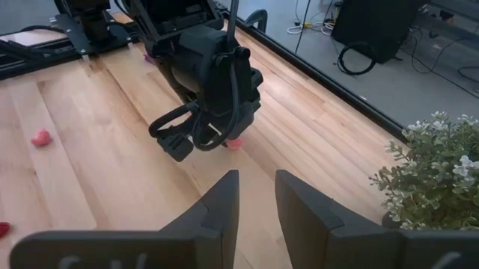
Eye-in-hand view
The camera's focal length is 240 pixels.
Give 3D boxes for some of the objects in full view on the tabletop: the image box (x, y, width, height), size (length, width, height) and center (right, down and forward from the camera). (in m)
- dark red object: [31, 129, 21, 17], [0.026, 0.020, 0.016], [-0.330, 0.009, 0.401] m

